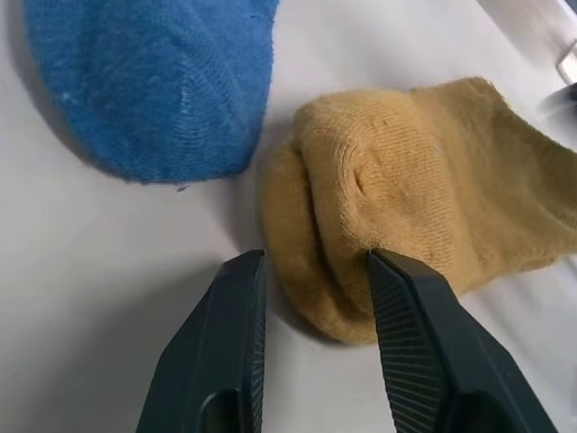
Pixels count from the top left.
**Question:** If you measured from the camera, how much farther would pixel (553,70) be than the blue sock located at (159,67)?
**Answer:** 288 millimetres

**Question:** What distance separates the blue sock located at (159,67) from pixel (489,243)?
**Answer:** 140 millimetres

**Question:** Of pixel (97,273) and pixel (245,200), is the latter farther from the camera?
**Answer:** yep

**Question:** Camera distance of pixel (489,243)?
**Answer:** 173 millimetres

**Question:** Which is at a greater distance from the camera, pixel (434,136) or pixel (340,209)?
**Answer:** pixel (434,136)

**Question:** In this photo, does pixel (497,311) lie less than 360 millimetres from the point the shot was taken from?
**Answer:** yep

